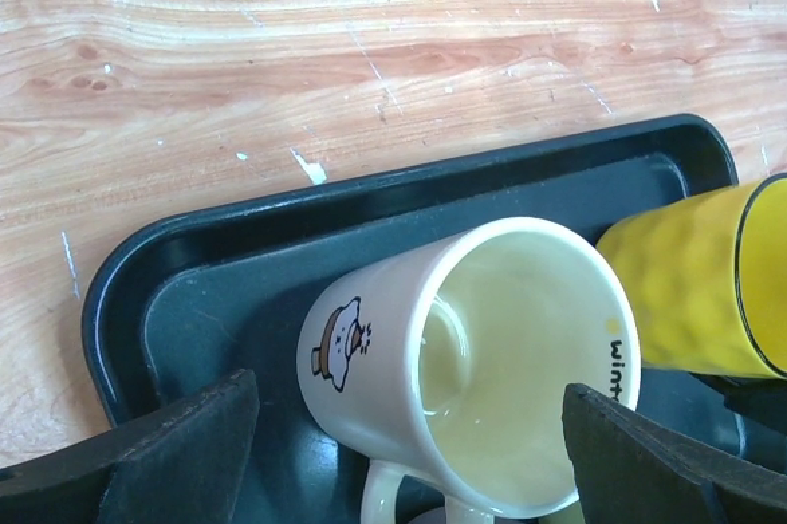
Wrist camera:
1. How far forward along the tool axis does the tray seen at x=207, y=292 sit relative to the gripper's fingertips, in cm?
4.8cm
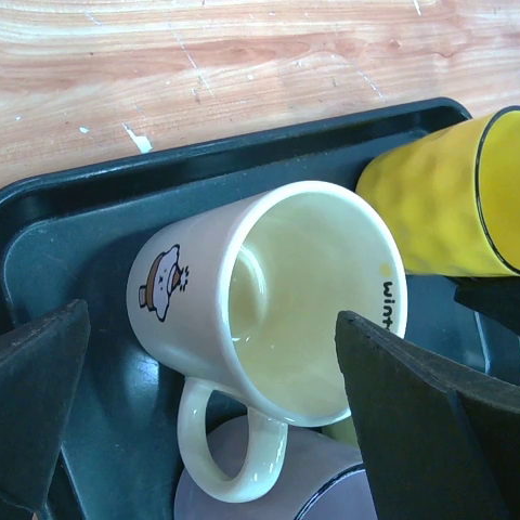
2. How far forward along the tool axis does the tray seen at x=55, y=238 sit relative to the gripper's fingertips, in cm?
4.7cm
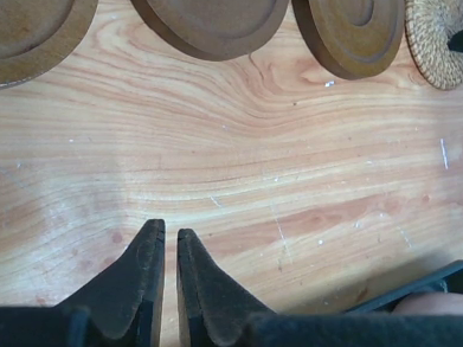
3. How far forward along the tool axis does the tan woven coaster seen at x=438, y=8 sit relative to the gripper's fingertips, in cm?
26.9cm
